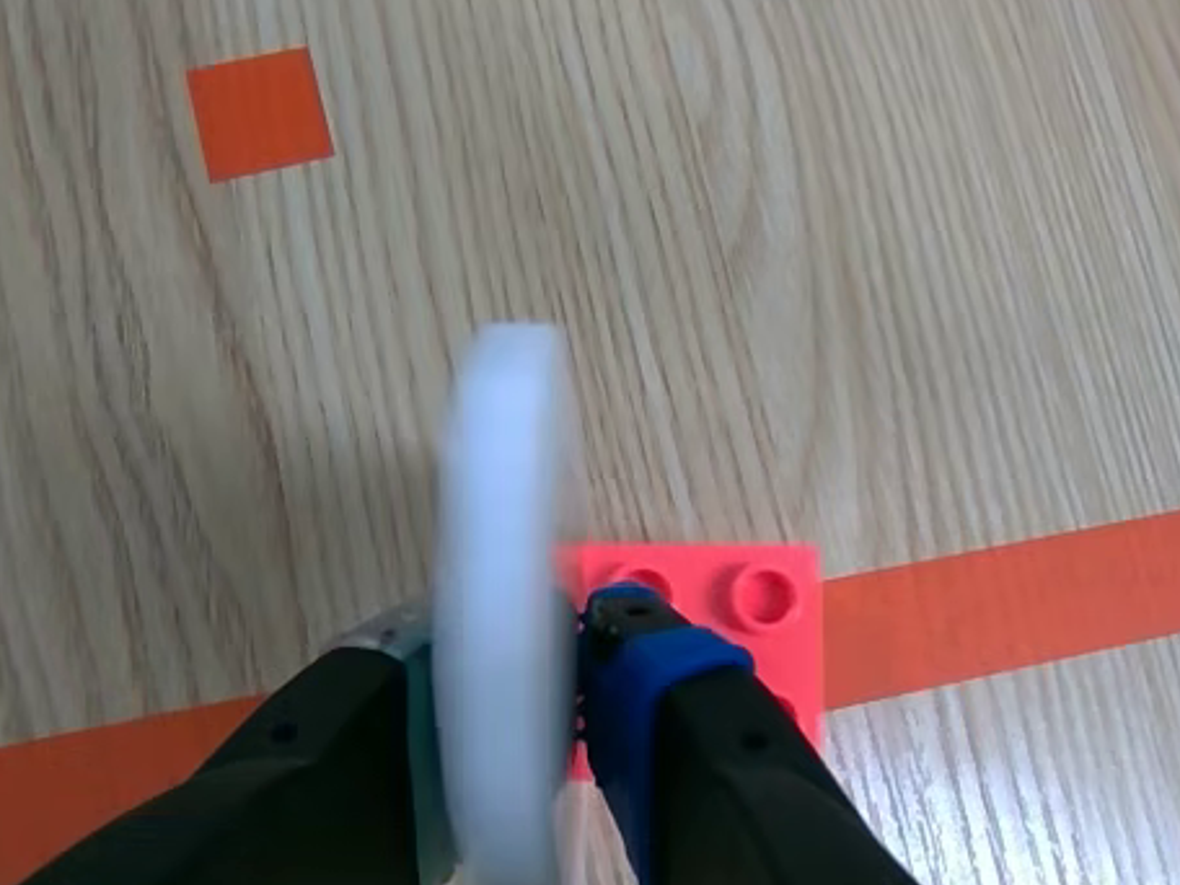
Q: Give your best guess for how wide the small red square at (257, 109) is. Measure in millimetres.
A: 20 mm
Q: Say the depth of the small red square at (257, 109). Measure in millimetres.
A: 164 mm
